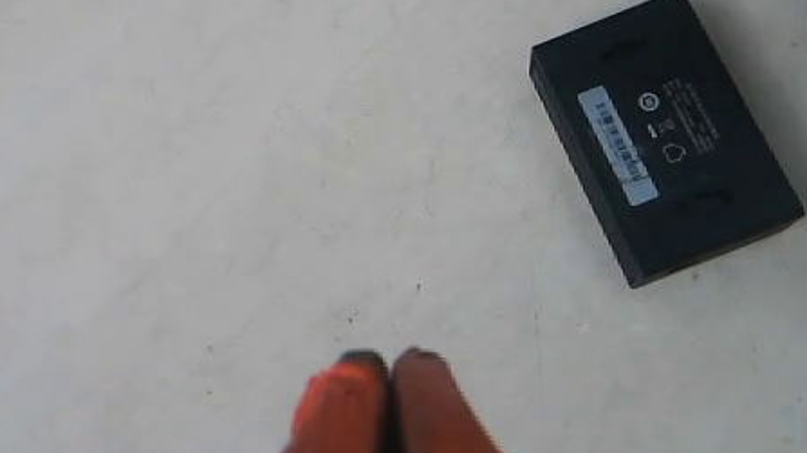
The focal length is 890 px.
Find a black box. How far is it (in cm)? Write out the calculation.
Location: (683, 181)
Edges: (607, 18), (720, 253)
Size in the image = √((720 - 607)² + (253 - 18)²) = 261 px
Real size ≈ 8.1 cm
Distance = focal length · real size / size in the image = 890 · 8.1 / 261 = 27.6 cm
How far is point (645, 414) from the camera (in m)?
0.271
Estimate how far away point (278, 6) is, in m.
0.324
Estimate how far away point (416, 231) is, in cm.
29.4
